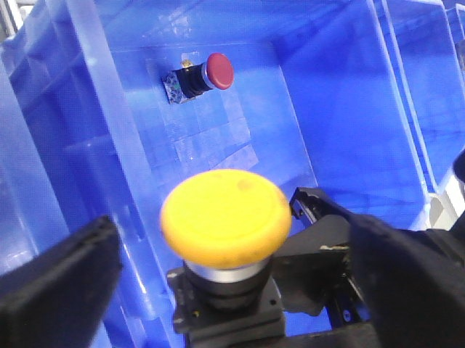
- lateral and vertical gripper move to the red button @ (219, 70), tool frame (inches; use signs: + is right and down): -0.4, -1.2
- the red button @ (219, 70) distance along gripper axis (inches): 10.6
